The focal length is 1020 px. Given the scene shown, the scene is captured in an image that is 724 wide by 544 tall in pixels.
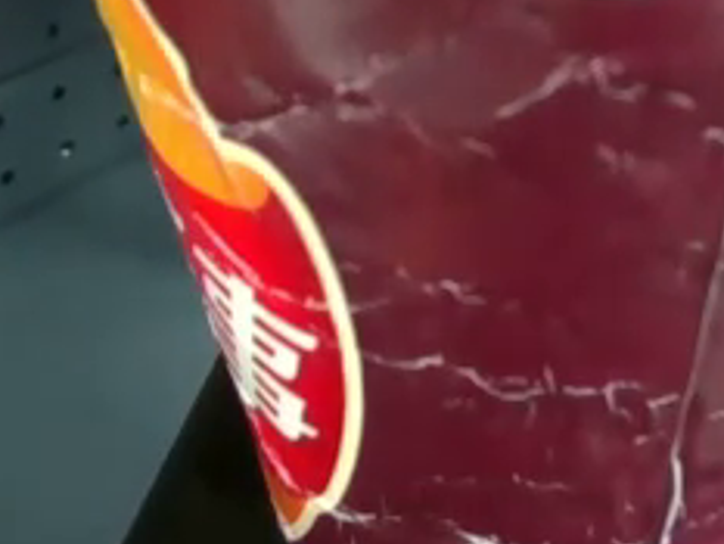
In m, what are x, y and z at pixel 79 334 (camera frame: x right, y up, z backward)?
(-0.093, -0.020, -0.349)

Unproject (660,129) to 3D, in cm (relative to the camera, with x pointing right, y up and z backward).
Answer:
(1.3, 0.6, -4.4)

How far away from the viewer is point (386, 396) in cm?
5.7

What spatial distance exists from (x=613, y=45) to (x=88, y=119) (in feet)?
1.171

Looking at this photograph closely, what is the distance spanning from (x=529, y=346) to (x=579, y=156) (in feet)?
0.039

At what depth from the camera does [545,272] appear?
0.049m

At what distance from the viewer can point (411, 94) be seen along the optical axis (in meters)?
0.045

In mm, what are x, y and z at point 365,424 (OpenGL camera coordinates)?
(0, -9, -59)

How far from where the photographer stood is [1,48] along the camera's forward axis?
0.336 m

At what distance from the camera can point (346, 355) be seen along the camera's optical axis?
56 mm

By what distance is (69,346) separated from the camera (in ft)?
1.131

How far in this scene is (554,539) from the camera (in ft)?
0.202

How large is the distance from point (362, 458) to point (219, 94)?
0.078 feet

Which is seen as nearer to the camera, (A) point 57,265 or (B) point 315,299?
(B) point 315,299

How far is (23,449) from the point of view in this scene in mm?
315

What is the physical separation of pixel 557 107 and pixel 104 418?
0.301 meters

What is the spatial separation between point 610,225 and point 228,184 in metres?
0.019

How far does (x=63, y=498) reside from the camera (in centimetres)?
30.4

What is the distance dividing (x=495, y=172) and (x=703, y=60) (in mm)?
10

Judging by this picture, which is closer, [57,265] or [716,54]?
[716,54]
